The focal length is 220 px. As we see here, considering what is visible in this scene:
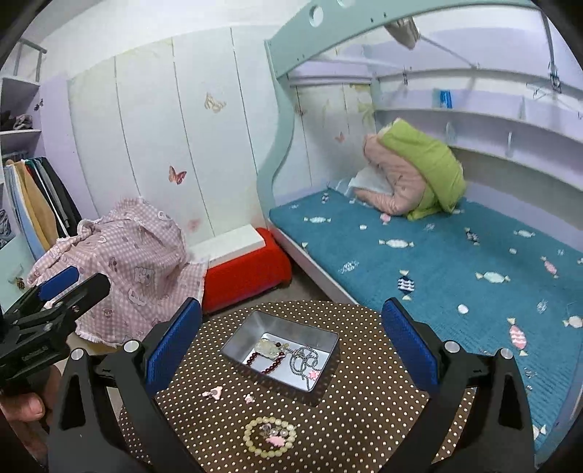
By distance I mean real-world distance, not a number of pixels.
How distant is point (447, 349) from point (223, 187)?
4.919 ft

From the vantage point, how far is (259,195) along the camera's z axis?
1.534m

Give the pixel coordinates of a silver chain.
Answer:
(304, 362)

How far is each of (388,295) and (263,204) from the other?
1087 millimetres

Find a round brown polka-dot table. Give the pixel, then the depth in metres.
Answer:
(364,411), 0.220 metres

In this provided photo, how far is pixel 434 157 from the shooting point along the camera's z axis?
3.338ft

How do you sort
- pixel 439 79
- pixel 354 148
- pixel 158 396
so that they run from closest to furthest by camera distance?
pixel 158 396
pixel 439 79
pixel 354 148

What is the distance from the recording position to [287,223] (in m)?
1.385

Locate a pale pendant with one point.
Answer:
[267,346]

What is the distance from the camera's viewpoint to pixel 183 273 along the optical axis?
117.7 cm

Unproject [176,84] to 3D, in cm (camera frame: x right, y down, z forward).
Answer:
(-70.9, -94.3, 101.9)

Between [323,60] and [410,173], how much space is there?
2.605ft

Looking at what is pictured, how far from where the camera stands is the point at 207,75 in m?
1.072

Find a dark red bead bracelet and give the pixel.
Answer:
(272, 366)

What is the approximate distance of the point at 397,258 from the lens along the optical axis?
90.1 cm

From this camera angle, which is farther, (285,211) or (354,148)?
(354,148)

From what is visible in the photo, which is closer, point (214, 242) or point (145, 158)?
point (145, 158)

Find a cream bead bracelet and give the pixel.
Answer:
(270,436)

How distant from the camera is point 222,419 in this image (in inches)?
9.26

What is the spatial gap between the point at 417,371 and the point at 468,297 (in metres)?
0.812

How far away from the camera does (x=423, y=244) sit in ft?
3.087

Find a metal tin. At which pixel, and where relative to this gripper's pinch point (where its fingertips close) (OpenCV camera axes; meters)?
(328, 340), offset (0.052, 0.111, 0.166)

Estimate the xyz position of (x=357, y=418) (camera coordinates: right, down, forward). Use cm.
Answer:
(8.7, 23.6, 21.2)
